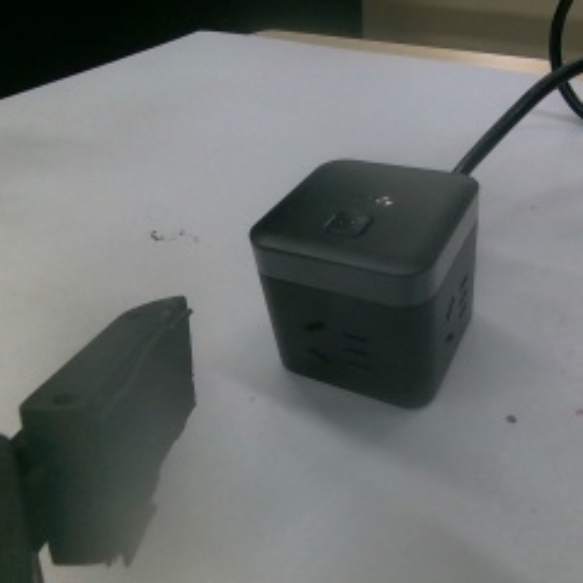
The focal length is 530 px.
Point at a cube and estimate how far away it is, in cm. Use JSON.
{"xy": [365, 280], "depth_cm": 14.6}
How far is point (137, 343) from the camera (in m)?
0.081
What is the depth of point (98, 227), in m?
0.292
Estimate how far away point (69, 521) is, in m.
0.067
